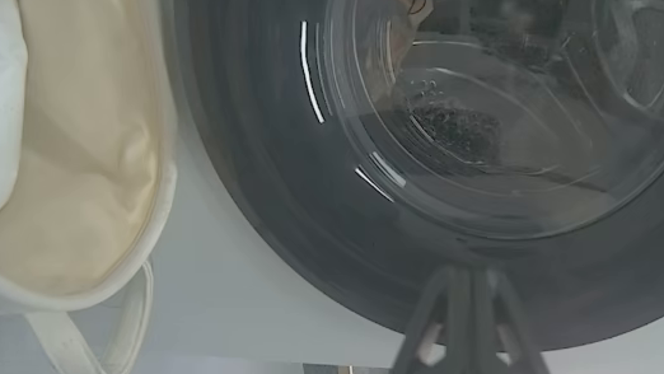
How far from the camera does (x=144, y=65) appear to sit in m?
0.55

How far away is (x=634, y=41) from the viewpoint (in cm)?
44.7

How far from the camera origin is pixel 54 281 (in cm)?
44.7

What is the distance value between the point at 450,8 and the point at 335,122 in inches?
5.20

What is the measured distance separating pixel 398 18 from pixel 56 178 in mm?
293

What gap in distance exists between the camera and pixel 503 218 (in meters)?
0.51

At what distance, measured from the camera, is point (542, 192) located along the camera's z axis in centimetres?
50.2

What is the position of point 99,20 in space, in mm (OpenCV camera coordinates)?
(-173, -126, 536)

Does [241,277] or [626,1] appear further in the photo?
[241,277]

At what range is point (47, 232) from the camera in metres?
0.50

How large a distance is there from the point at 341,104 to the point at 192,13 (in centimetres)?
13.1

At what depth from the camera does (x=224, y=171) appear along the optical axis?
53.5 cm

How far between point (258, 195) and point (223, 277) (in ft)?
0.44

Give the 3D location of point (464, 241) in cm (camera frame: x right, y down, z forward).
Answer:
(10.8, 4.5, 51.0)

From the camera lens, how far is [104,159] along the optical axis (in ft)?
1.81

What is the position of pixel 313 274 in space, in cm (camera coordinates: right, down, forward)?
(-1.5, 7.4, 54.6)

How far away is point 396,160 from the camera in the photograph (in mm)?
547

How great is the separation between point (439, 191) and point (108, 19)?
0.29m

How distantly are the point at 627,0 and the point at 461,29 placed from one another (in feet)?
0.43
